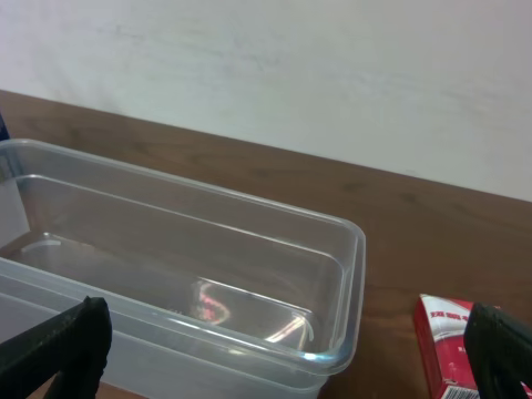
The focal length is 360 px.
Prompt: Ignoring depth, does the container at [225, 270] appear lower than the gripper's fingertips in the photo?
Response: no

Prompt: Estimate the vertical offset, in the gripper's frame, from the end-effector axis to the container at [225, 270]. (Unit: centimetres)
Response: down: 13.6 centimeters

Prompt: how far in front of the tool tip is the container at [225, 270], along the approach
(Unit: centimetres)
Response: 21.3 centimeters

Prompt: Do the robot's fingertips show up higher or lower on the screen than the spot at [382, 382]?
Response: higher

